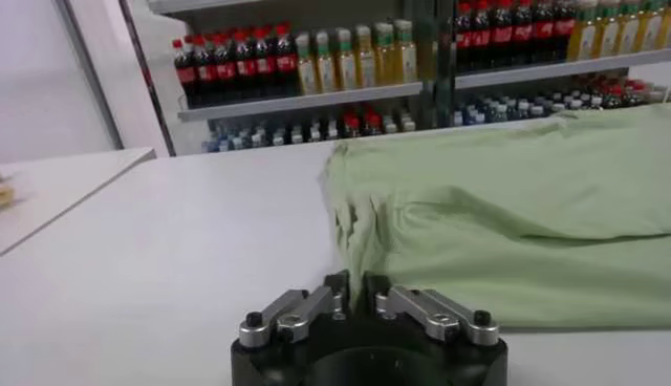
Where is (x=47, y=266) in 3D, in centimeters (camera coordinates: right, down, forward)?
(-23.6, 5.6, 28.1)

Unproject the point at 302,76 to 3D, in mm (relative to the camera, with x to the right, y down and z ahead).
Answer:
(-118, -437, 1234)

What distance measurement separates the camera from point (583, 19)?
1.175 m

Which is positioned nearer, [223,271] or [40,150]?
[223,271]

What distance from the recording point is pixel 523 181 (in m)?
0.319

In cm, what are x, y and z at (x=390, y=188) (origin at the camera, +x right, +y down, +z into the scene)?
(5.5, -1.0, 34.7)

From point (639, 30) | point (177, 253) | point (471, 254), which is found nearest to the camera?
point (471, 254)

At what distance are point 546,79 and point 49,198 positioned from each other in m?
1.705

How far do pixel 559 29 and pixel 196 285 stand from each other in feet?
4.714

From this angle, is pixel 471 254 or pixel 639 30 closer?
pixel 471 254

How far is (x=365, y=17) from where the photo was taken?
1436mm

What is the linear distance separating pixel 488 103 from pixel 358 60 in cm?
55.6

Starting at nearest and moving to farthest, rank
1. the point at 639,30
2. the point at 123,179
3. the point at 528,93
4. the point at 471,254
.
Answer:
the point at 471,254 < the point at 123,179 < the point at 639,30 < the point at 528,93

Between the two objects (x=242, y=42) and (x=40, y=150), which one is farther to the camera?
(x=40, y=150)

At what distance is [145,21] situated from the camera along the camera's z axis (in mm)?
1338

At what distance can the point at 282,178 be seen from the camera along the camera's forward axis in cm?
39.6

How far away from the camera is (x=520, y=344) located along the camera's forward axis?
0.180 metres

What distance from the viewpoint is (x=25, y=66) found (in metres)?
1.778

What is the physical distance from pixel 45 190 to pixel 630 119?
0.770 meters

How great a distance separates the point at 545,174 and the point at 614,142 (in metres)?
0.138

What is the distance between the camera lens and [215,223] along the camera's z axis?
318 millimetres

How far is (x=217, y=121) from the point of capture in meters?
1.568

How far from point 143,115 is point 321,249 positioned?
212.4 cm
